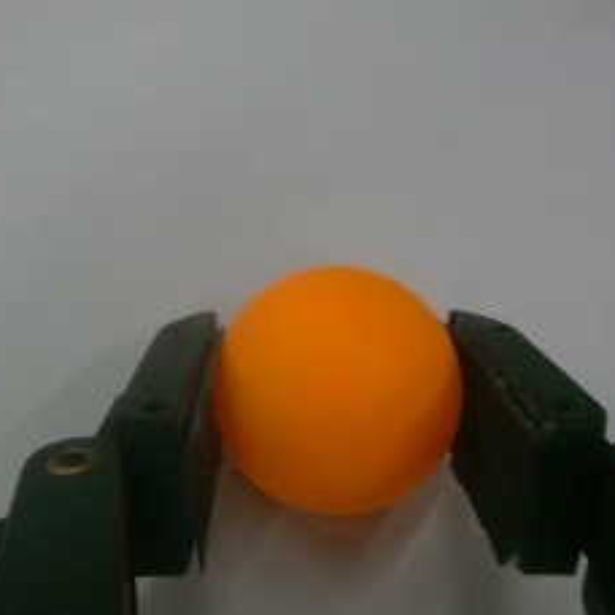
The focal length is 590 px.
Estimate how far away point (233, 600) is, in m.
0.096
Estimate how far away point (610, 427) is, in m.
0.121
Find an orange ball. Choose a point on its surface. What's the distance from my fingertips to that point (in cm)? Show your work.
Where the fingertips would meet: at (325, 362), depth: about 11.4 cm
Orange ball: at (335, 397), depth: about 7.0 cm
Forward = object depth - fingertip depth = 7.0 - 11.4 = -4.4 cm
Right of the fingertips: about -0.2 cm
Down from the fingertips: about 0.1 cm
Total distance = sqrt(forward^2 + right^2 + down^2) = sqrt((-4.4)^2 + (-0.2)^2 + 0.1^2) = 4.4 cm
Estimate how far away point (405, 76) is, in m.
0.183
